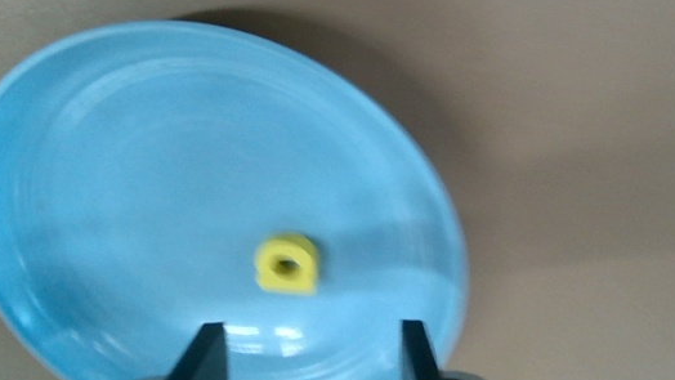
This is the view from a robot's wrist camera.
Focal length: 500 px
Question: How should I move — left/right, up/down — so the gripper aims at the blue plate seen at 137,157? Reply in plain English.
Answer: Shift it 73 mm left and 59 mm up.

Question: How far must I push the gripper forward so the fingertips line up with the blue plate seen at 137,157? Reply in plain English.
Answer: Looks like 39 mm.

